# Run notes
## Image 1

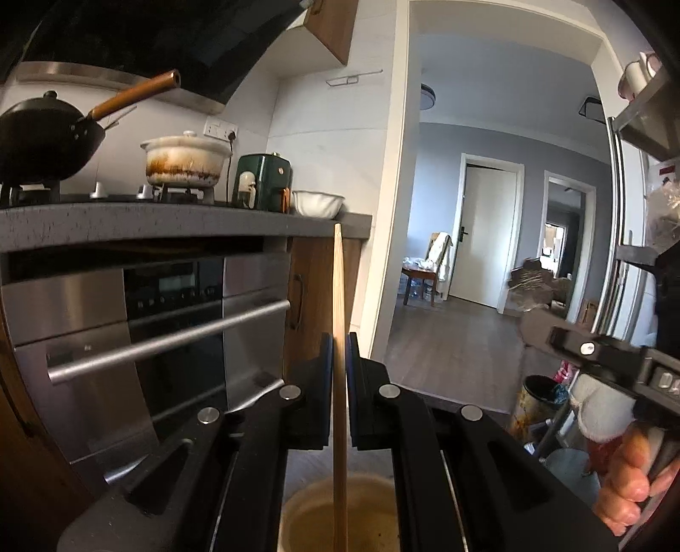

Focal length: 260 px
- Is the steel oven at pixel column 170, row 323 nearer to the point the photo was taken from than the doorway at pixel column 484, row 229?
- yes
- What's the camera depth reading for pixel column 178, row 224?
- 0.31 m
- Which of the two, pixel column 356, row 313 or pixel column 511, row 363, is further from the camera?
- pixel column 511, row 363
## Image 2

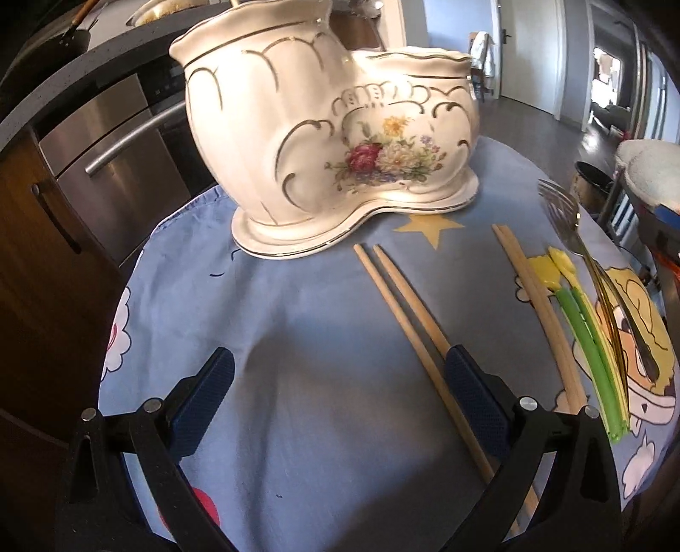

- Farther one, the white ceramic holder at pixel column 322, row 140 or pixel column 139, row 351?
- pixel column 139, row 351
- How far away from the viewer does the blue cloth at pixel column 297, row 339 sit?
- 0.13 m
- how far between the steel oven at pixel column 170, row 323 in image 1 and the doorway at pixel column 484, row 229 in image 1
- 3.72 m
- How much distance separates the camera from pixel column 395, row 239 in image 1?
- 1.01 m
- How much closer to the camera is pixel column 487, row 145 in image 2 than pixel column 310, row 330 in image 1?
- 0.53 m
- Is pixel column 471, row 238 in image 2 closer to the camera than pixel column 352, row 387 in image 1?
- no
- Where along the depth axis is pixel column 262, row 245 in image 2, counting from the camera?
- 0.16 m
